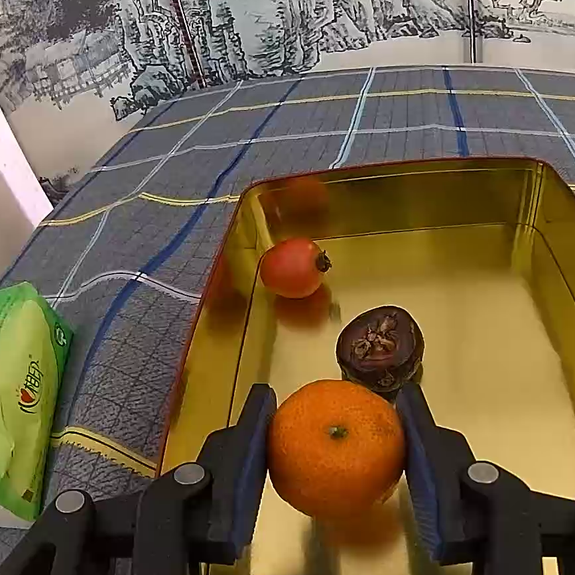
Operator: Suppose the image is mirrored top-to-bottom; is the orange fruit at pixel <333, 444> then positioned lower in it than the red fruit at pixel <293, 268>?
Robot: No
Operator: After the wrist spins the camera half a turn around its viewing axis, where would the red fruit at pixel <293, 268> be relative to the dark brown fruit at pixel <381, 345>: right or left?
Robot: Right
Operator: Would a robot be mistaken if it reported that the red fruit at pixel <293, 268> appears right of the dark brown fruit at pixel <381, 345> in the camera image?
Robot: Yes
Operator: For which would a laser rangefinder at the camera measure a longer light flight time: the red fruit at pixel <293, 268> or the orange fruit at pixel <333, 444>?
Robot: The red fruit
